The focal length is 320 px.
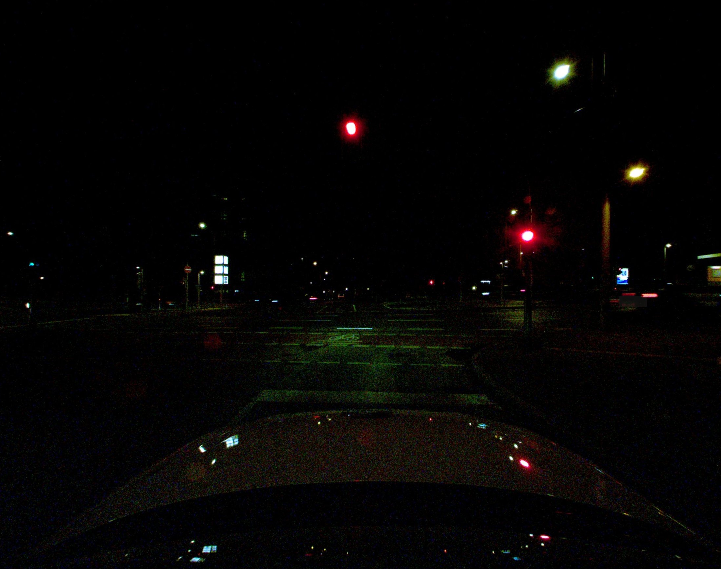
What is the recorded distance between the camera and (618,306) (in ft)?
47.3

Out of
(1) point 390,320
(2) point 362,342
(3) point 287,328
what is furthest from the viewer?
(1) point 390,320

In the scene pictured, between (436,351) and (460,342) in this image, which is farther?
(460,342)

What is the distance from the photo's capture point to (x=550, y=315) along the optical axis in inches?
703

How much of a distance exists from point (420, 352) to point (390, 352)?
0.74 metres

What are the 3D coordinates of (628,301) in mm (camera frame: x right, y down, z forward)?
(12084, 779, 14223)

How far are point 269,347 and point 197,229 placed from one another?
197 ft

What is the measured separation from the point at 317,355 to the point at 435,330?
21.0 ft

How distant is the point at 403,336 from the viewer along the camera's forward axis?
36.2 feet

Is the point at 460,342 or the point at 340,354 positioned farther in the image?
the point at 460,342

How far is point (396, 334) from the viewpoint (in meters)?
11.6

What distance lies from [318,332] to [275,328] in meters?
2.42

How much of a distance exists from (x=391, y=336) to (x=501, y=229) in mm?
44271

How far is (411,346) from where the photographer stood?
8.89m

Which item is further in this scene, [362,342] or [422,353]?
[362,342]

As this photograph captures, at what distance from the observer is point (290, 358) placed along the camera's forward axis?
24.3ft

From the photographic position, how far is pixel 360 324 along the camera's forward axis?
1500 cm

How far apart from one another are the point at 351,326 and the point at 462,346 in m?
6.10

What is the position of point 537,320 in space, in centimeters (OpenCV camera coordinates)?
(884, 177, 1578)

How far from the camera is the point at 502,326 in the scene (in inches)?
538

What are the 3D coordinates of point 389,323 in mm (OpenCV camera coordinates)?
(1425, 1885, 15447)

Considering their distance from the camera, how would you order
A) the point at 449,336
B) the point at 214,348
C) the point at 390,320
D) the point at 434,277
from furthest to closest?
the point at 434,277 > the point at 390,320 > the point at 449,336 > the point at 214,348

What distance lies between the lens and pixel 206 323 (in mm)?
16596
